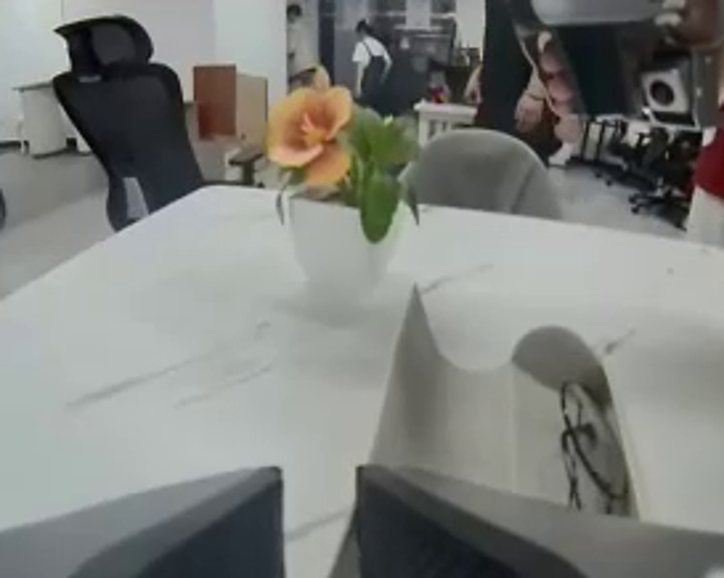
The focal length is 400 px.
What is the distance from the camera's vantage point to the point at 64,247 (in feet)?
7.02

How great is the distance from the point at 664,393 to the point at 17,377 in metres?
0.40

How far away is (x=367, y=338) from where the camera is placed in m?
0.25

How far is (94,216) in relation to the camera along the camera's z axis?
2.61m

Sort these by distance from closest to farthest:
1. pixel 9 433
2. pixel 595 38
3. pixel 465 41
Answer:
pixel 9 433, pixel 595 38, pixel 465 41

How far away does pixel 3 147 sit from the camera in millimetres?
3958

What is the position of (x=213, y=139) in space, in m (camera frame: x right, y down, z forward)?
(-1.328, -1.356, 3.288)

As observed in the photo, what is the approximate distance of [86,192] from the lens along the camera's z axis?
300.7 cm

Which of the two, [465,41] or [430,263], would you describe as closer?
[430,263]

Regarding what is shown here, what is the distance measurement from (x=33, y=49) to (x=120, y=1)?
142.2cm

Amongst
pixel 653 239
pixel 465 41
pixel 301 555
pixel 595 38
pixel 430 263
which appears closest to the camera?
pixel 301 555

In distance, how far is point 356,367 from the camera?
22.6cm

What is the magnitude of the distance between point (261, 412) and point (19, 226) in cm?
346.8

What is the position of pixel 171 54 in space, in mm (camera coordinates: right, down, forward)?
(-1735, -2173, 3079)

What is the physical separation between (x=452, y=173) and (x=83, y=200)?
3335 mm

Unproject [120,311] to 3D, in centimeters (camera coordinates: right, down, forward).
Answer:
(-17.4, 1.8, 25.8)

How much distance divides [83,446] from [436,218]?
15.22 inches

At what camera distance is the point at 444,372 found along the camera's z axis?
22.6cm

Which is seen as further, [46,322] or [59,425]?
[46,322]

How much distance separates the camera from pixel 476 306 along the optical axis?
0.945ft

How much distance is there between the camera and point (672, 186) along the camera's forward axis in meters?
3.26

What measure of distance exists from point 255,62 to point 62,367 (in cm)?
428.5

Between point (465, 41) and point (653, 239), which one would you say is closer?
point (653, 239)
